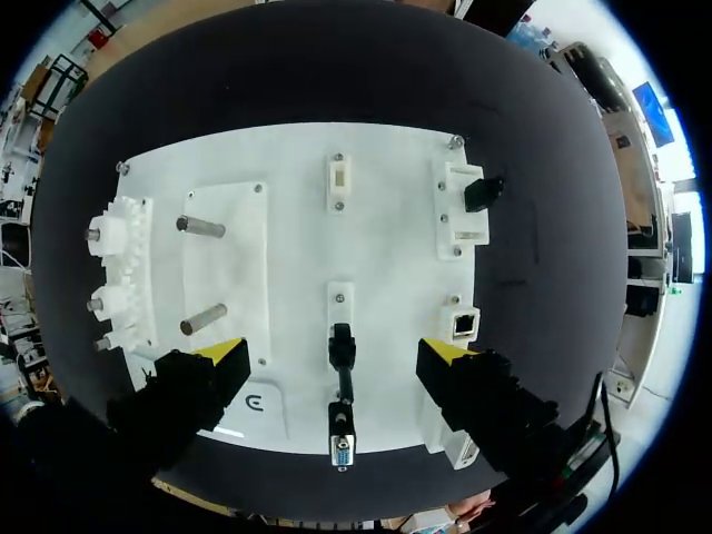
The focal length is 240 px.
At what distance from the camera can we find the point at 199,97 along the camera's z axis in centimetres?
14.1

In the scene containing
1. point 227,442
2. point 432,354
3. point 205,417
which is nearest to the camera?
point 205,417

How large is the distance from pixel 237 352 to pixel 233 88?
0.649 feet

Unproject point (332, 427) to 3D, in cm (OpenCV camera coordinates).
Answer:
(-0.6, 9.8, 11.3)

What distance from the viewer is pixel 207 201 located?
132mm

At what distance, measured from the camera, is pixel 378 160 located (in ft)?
0.467

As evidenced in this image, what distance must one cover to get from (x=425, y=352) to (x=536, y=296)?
0.517 ft

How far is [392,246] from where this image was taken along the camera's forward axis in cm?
14.4

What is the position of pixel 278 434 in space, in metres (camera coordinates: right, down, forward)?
(-0.050, 0.137, 0.143)

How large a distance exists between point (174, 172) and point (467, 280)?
0.228 m

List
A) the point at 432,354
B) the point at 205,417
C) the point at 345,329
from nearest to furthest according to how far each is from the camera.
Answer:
1. the point at 205,417
2. the point at 432,354
3. the point at 345,329

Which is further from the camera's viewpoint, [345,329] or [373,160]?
[373,160]

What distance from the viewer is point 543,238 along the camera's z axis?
0.160m

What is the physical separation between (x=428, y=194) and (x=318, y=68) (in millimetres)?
138

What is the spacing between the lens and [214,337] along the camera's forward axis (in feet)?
0.438

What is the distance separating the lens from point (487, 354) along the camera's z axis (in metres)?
0.073

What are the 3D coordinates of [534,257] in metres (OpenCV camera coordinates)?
(0.172, -0.002, 0.160)

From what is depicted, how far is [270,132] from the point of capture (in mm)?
139

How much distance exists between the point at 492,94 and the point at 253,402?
344 mm

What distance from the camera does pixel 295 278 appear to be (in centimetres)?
14.2

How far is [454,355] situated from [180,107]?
0.873ft

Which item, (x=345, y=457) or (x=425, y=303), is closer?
(x=345, y=457)

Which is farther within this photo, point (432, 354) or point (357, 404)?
point (357, 404)
